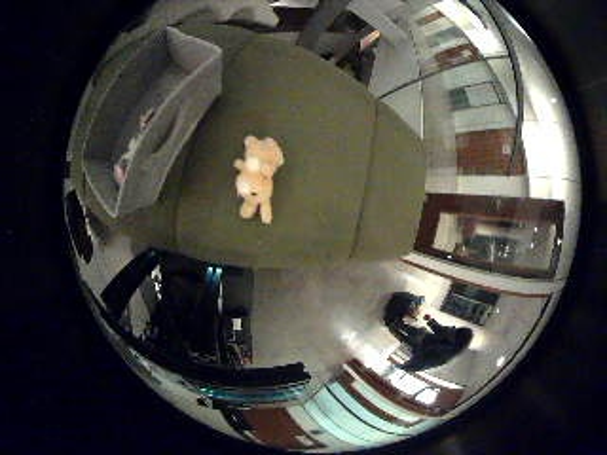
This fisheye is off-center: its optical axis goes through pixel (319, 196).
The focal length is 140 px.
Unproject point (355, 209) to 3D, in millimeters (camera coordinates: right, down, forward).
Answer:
(123, 55, 494)

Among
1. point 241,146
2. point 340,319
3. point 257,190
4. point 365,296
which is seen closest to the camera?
point 257,190

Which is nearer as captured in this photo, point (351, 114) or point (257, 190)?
point (257, 190)

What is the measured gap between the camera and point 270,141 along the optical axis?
0.847 ft

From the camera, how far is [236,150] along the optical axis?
0.994ft

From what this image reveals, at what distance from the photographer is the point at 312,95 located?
0.386 metres

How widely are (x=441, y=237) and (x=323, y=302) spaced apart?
1.550 m

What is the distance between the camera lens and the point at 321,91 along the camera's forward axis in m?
0.401

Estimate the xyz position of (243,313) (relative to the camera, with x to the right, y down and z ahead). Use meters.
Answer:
(-0.310, 0.480, 0.407)

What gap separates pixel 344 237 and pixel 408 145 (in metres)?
0.603

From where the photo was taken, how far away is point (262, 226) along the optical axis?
1.137 ft

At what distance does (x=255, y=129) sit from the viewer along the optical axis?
320 mm

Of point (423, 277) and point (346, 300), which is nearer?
point (346, 300)

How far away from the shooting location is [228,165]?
0.298 m

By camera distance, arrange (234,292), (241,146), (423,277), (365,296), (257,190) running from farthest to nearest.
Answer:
1. (423,277)
2. (365,296)
3. (234,292)
4. (241,146)
5. (257,190)

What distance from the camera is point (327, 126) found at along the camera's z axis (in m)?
0.418

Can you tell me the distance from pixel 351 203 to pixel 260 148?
340mm

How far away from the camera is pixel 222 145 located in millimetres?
286

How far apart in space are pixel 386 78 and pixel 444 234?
359.9cm

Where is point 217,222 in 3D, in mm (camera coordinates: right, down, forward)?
(-252, 70, 291)

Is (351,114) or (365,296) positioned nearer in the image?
(351,114)

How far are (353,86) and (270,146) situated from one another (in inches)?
17.80

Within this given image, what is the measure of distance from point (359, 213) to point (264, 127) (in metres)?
0.417
